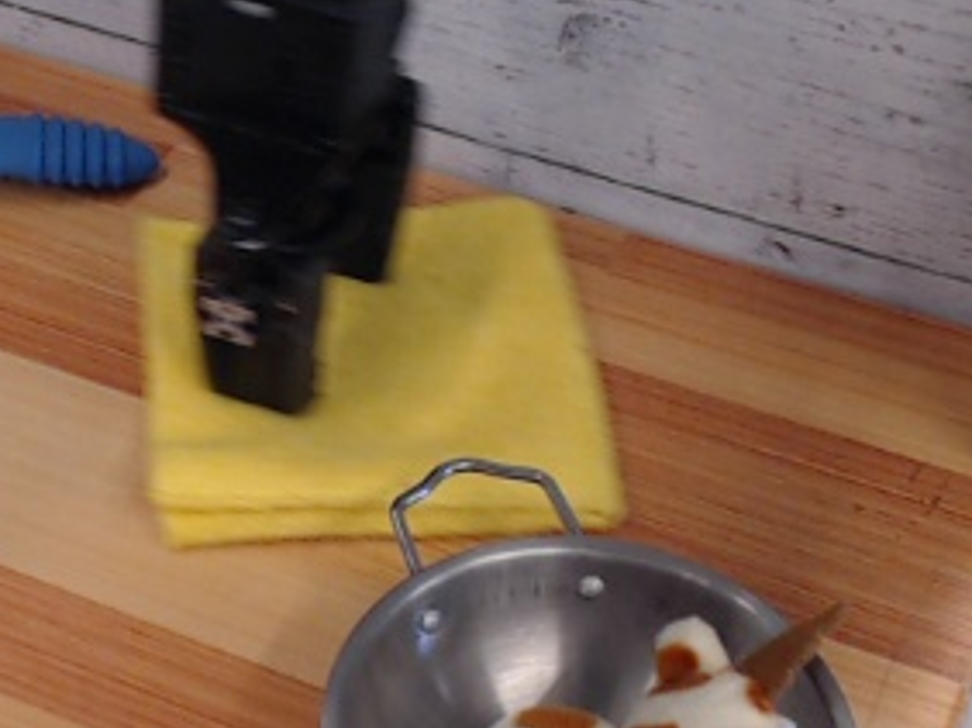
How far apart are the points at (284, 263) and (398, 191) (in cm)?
7.3
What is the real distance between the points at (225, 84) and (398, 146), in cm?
6.1
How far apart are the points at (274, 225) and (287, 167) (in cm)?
2.0
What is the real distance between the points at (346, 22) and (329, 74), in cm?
1.4
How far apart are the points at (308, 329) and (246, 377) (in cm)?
3.1
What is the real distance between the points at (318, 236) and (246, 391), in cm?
5.9
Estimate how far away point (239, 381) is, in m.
0.490
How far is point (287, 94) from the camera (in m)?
0.455
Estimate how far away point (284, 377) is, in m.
0.475
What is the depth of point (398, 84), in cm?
50.5
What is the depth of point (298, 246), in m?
0.456
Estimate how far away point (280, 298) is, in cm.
45.7
